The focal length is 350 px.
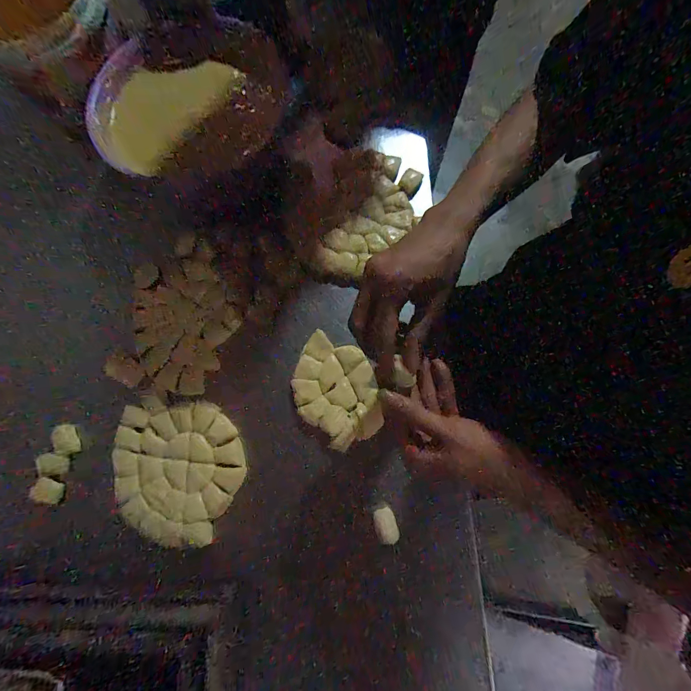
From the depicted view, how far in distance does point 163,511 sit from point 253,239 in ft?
1.301

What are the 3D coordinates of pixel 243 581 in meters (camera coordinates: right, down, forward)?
(-0.120, 0.277, 0.414)

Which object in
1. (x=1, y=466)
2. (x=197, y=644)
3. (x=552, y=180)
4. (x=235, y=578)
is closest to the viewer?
(x=552, y=180)

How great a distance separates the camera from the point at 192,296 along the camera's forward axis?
1.739 ft

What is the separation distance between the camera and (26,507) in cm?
46.4

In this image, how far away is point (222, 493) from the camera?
47.1 cm

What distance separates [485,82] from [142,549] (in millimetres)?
811

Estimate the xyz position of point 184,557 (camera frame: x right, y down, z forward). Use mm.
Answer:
(-199, 262, 436)

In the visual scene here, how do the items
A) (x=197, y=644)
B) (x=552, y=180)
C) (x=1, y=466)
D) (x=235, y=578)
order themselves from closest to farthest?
1. (x=552, y=180)
2. (x=197, y=644)
3. (x=235, y=578)
4. (x=1, y=466)

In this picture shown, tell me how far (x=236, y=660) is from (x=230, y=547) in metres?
0.110

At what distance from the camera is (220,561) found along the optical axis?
431 mm

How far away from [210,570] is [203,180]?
1.634 feet

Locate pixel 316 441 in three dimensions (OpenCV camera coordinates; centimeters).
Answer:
(-4.0, 13.2, 48.3)

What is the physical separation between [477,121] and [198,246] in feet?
1.640

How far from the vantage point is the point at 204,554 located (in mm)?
436

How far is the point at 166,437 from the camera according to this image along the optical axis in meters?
0.491

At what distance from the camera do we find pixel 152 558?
0.438 m

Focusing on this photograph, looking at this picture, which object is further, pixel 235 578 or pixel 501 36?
pixel 501 36

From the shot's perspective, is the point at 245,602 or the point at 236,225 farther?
the point at 236,225

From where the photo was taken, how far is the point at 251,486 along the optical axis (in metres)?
0.472

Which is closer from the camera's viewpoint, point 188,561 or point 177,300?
point 188,561

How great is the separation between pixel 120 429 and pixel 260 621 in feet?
1.004

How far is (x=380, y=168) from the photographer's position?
56.9 centimetres
